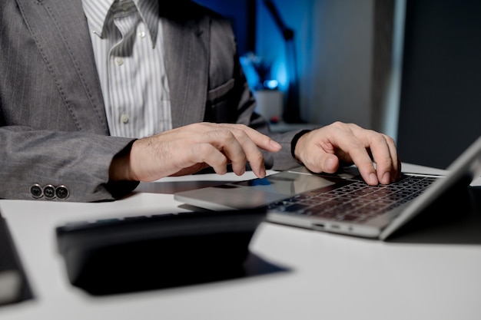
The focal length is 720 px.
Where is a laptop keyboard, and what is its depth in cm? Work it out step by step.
Pixel: (355, 199)
Endpoints: (267, 209), (438, 178)
Apparent span = √((438 - 267)² + (209 - 178)²) = 174 px
True span ≈ 17.5 cm
Distance = focal length × true span / apparent span = 720 × 17.5 / 174 = 72.4 cm
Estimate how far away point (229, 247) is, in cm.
57.6
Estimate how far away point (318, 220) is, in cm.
65.7
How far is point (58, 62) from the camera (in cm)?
103.9
